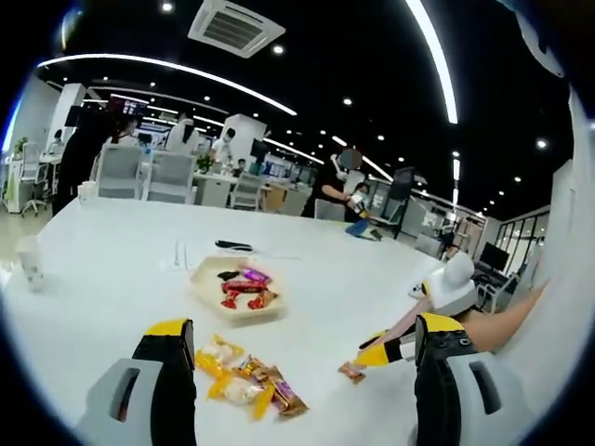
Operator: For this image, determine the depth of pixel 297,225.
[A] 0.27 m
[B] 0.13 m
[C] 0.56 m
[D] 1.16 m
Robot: D
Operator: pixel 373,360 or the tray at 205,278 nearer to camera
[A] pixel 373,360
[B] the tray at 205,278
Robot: A
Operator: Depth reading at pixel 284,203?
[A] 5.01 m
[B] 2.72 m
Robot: A
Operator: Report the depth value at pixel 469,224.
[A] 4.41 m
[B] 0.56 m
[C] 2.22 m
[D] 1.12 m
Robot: A
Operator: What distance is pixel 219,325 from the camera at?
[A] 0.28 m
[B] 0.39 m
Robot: A
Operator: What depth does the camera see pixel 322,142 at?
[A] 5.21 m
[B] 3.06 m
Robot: A
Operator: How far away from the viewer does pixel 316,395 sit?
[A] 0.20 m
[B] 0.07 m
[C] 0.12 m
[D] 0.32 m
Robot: A
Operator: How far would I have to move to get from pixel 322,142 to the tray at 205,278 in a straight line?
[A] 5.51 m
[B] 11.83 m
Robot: A
